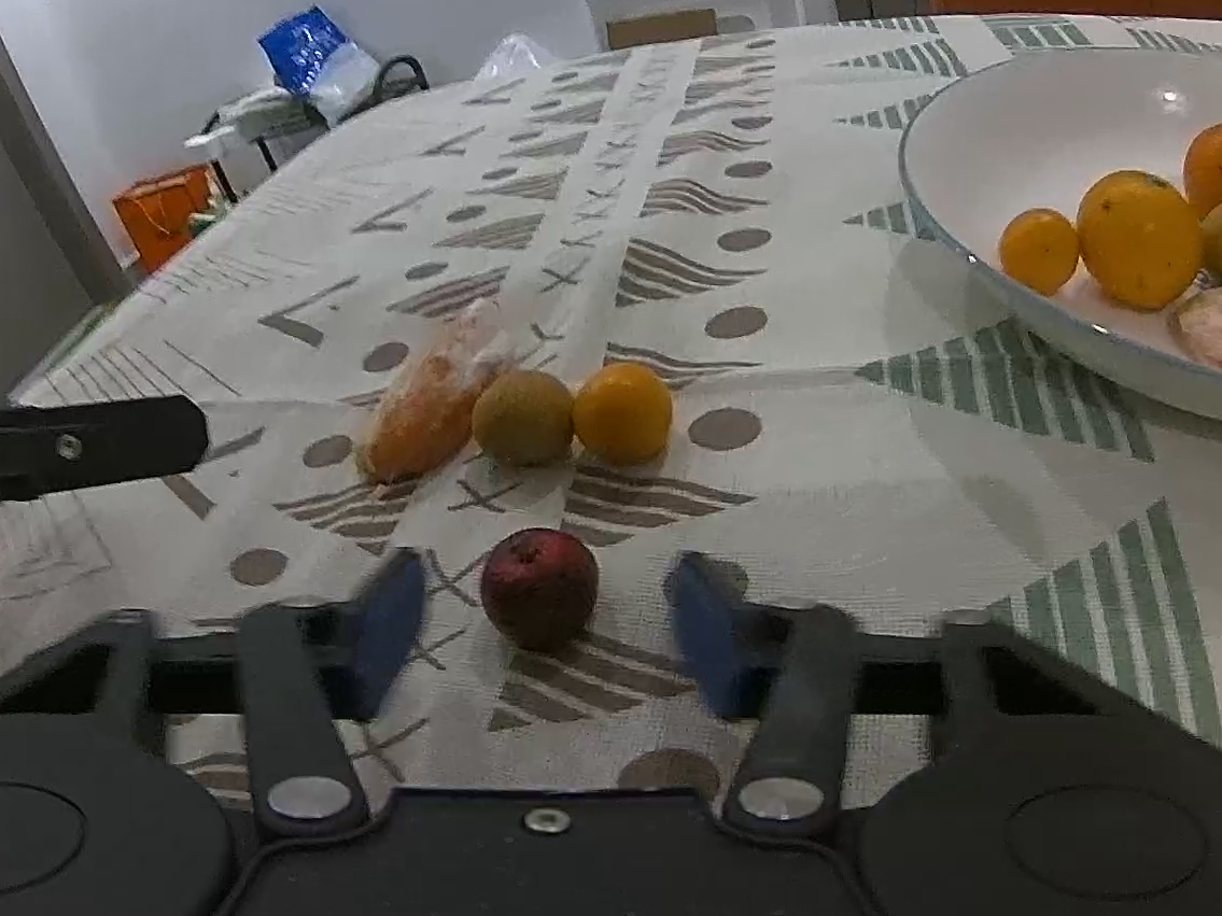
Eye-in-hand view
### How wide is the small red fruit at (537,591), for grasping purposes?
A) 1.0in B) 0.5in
A

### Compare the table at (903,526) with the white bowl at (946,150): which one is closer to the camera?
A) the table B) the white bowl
A

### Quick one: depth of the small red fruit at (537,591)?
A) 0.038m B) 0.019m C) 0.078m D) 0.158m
D

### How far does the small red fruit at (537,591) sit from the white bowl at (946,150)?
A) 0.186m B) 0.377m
A

